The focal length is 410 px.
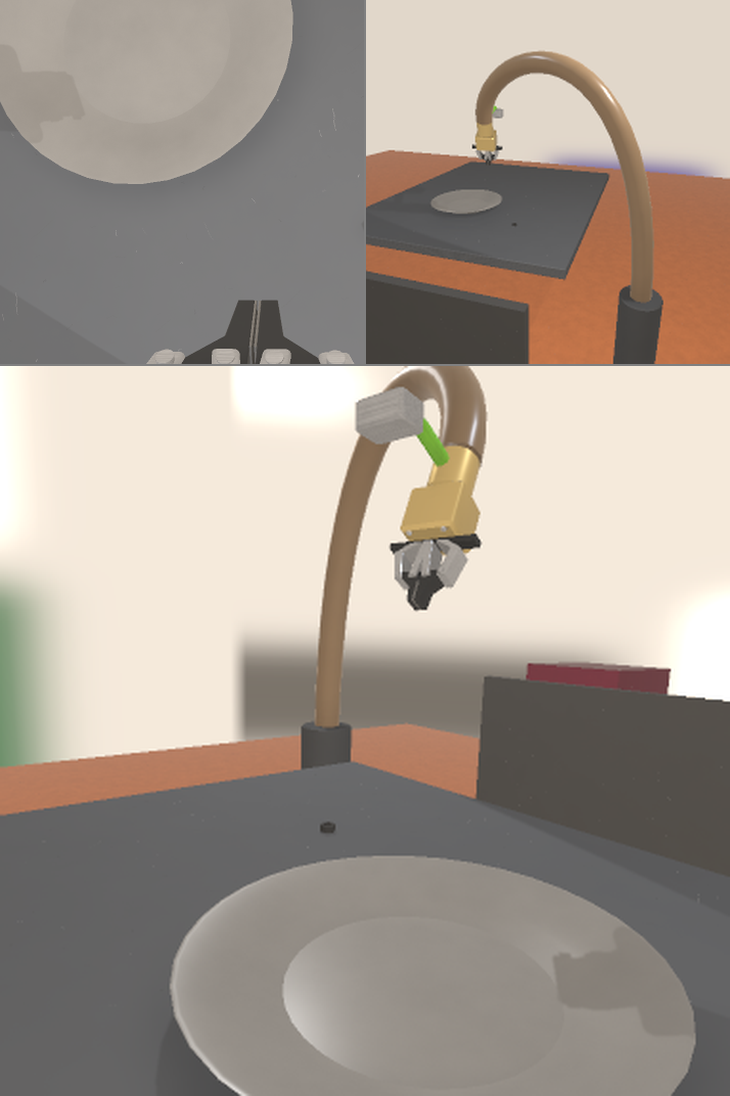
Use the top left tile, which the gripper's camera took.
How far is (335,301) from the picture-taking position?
12.34 inches

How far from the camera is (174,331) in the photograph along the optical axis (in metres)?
0.351

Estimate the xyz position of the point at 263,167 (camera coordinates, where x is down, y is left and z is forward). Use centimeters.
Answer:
(-1.3, -6.8, 34.3)

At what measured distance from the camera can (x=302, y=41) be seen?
345mm

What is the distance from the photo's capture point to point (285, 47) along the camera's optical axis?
0.324m

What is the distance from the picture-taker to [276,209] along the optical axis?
33.6cm

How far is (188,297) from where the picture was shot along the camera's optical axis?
0.351m

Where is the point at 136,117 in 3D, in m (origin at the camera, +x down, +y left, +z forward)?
(-0.054, 0.036, 0.377)

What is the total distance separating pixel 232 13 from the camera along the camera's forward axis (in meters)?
0.360

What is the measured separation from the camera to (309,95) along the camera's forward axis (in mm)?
338

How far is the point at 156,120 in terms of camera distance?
371 millimetres

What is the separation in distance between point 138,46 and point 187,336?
0.252 metres

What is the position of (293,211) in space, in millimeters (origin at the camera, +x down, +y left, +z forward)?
(24, -92, 332)
